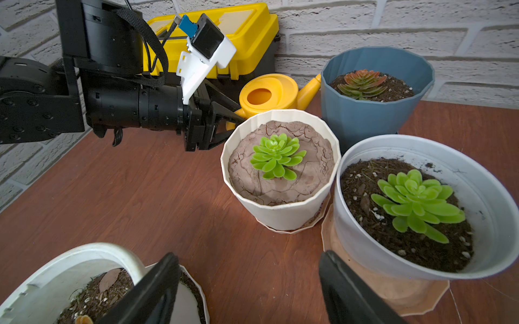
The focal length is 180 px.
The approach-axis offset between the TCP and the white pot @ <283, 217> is 9.3 centimeters.
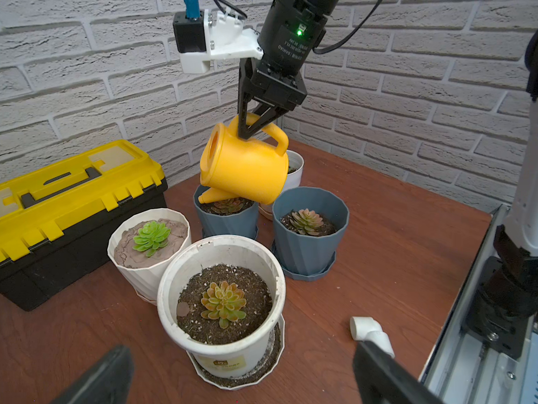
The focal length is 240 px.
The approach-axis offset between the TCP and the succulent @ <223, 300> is 17.4 centimeters.
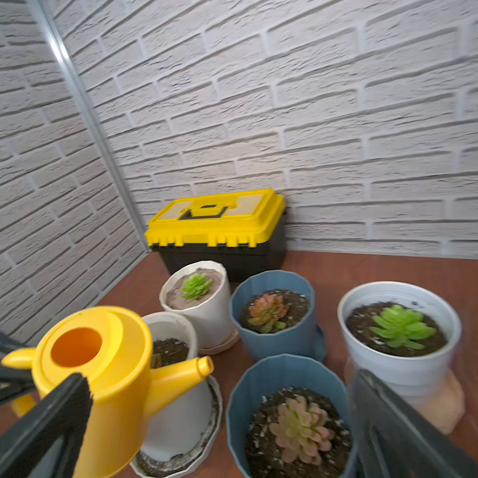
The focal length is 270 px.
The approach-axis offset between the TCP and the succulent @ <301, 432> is 10.6 centimeters.
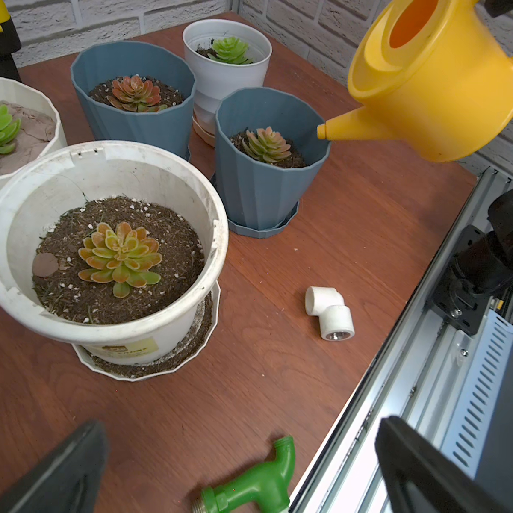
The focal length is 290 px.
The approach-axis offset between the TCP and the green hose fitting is 8.1 centimeters.
